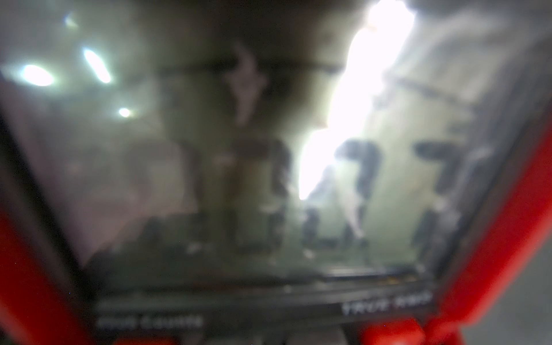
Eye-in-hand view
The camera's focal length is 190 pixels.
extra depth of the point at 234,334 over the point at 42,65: 3.0 cm
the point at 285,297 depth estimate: 7.4 cm
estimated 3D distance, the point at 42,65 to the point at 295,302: 11.3 cm
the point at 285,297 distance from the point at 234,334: 3.5 cm
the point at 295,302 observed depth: 7.9 cm
